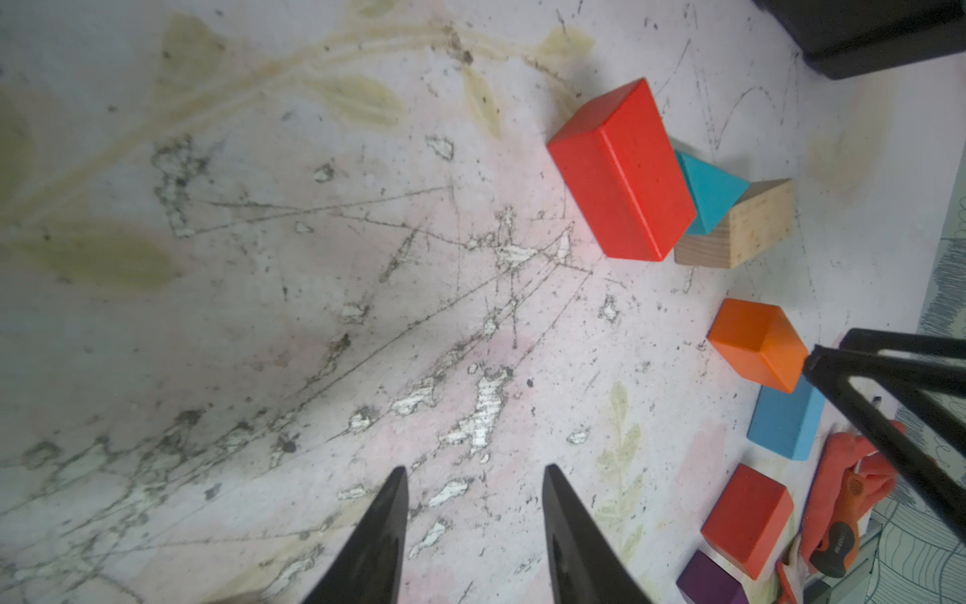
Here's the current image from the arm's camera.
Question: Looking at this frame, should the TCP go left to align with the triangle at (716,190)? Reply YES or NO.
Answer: NO

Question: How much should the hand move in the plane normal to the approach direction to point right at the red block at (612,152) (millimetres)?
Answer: Move the gripper 47 millimetres to the right and 76 millimetres up.

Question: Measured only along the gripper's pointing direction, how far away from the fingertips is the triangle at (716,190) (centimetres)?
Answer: Still 9.0 centimetres.

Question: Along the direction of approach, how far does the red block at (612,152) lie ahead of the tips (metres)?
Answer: 0.065 metres from the fingertips.

